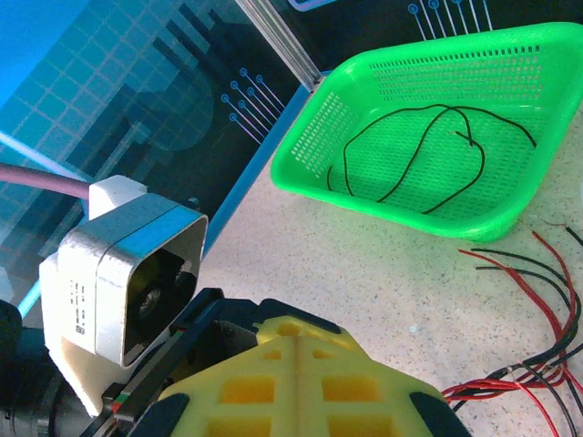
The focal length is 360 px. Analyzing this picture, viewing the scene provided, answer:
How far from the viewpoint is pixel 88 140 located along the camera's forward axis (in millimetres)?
626

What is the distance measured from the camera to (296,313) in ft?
0.53

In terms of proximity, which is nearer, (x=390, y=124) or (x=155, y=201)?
(x=155, y=201)

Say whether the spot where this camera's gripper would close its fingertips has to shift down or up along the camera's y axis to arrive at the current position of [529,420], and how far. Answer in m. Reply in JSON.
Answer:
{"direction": "down", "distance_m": 0.133}

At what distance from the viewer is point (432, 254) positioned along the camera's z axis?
430 millimetres

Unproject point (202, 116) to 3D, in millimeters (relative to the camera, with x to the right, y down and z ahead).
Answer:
(-188, -220, 743)

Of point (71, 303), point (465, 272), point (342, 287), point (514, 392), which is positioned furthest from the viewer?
point (342, 287)

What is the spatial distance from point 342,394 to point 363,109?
23.94 inches

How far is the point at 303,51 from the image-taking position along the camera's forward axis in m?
0.82

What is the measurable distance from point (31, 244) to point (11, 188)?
9.9 cm

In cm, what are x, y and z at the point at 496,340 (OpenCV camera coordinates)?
(19.8, 11.5, 34.3)

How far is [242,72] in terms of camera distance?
776 mm

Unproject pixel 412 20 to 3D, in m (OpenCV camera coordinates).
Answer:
(0.201, -0.340, 0.594)

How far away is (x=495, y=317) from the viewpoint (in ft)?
1.16

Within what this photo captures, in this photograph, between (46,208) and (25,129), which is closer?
(25,129)

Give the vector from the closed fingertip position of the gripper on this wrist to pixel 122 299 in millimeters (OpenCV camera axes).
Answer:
(-48, -13, 3)

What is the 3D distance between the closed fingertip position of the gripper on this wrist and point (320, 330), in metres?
0.06

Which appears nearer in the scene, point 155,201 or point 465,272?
point 155,201

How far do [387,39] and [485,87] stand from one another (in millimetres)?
264

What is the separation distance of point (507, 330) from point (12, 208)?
72.2 cm

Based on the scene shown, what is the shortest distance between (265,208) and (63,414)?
1.826ft

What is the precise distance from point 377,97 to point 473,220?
1.169ft

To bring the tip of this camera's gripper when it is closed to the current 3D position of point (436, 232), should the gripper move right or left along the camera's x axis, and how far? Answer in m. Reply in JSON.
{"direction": "right", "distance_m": 0.136}

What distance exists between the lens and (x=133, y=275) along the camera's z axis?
10.0 centimetres

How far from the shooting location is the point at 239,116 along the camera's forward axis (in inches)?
31.29

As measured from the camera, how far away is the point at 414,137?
0.54 metres

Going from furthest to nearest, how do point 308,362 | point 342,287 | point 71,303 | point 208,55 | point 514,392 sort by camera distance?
point 208,55, point 342,287, point 514,392, point 71,303, point 308,362
